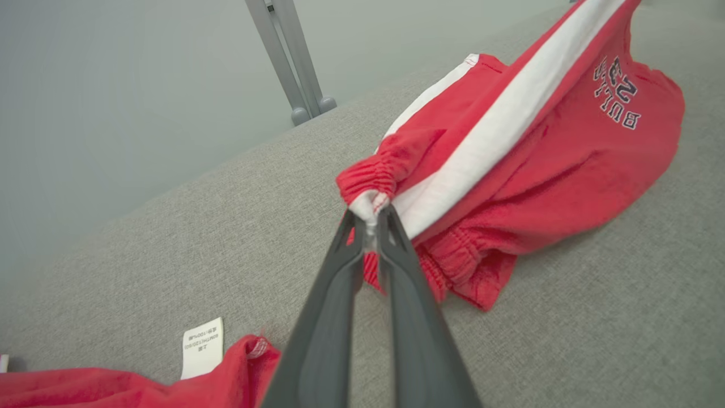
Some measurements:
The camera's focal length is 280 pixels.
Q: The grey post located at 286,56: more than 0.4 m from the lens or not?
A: Yes.
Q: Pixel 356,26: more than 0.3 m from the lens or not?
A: Yes.
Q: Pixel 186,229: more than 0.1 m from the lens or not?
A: Yes.
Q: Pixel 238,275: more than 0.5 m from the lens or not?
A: No.
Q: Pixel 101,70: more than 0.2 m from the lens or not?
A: Yes.
